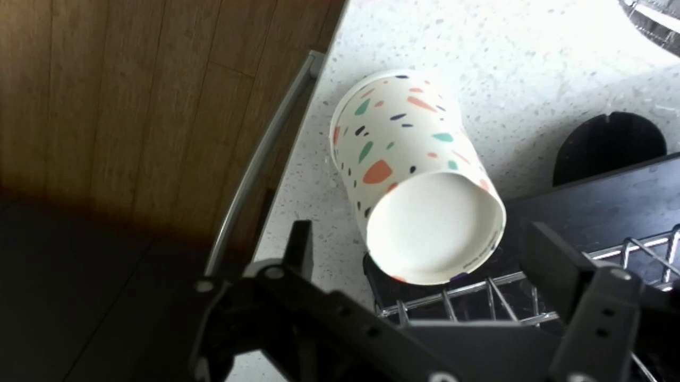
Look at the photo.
How far is the coffee cup @ (404, 133) from where the picture was taken? Reply in plain English.
=> 7.2 inches, roughly.
Could you tell me how far apart the coffee cup @ (404, 133) and the surface at (182, 176) really are? Reply in plain English.
=> 49.9 inches
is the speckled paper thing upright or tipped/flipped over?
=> it's flipped upside down, with its closed base facing the camera.
Going by depth from the camera, is the surface at (131, 297) the nearer one relative to the surface at (182, 176)? (Y/N)
=> Y
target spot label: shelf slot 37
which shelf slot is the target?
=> shelf slot 37
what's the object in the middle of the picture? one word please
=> cup
Distance of the point @ (133, 106) relative to the surface at (447, 340)? Reply in plain English.
=> It comes to 52.1 inches.
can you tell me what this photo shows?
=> a speckled paper cup sits on a light countertop beside a metal wire rack, with dark gripper fingers at the bottom of the view.
